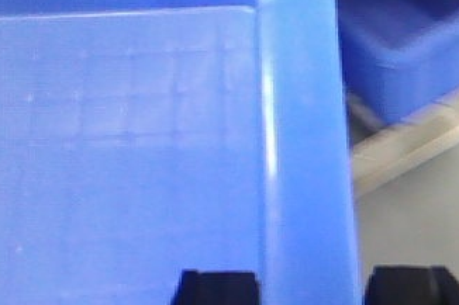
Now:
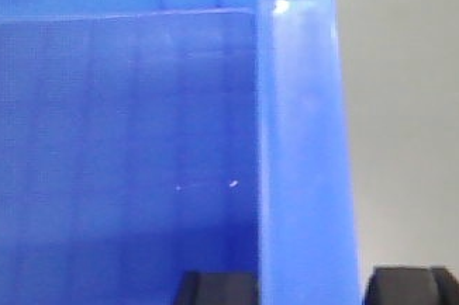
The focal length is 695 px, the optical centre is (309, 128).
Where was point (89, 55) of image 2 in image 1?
[92, 45]
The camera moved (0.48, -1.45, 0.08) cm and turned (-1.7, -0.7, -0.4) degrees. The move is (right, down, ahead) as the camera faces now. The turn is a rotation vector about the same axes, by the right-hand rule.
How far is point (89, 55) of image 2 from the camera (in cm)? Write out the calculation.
In image 1: (92, 45)
Lens distortion: small
Without the rotation = (92, 45) rotated by (1.7, 0.7, 0.4) degrees = (101, 23)
Disparity in y = 23 - 55 = -32 px
Pixels from centre = 23 - 128 = -105 px
Depth = (focal length · move down - pixels from centre · move ahead) / disparity = (695 · (-1.45) - (-105) · 0.08) / (-32) = (-1007.75 - (-8.4)) / (-32) = -999.35 / (-32) = 31.2 cm
